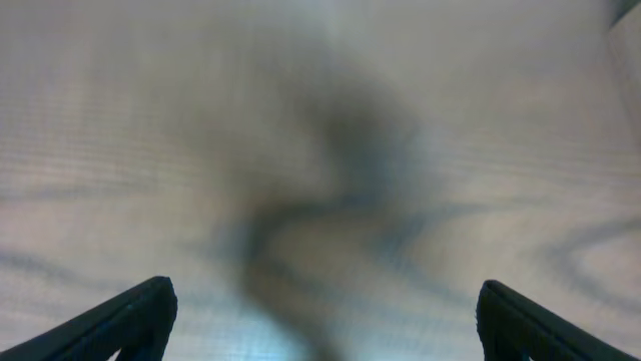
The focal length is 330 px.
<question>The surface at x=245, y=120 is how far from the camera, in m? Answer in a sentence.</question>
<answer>The camera sees the surface at x=245, y=120 at a depth of 0.233 m.</answer>
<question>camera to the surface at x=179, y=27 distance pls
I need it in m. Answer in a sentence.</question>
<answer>The camera sees the surface at x=179, y=27 at a depth of 0.256 m.</answer>
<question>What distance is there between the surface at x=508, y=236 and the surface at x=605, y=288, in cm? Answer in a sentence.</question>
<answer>The surface at x=508, y=236 and the surface at x=605, y=288 are 6.4 cm apart.</answer>
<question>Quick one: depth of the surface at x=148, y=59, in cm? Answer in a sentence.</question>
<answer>Relative to the camera, the surface at x=148, y=59 sits at a depth of 24.8 cm.</answer>
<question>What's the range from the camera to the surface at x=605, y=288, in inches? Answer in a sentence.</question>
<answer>In camera coordinates, the surface at x=605, y=288 has a depth of 7.9 in.</answer>
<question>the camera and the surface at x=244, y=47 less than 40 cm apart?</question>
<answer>Yes</answer>
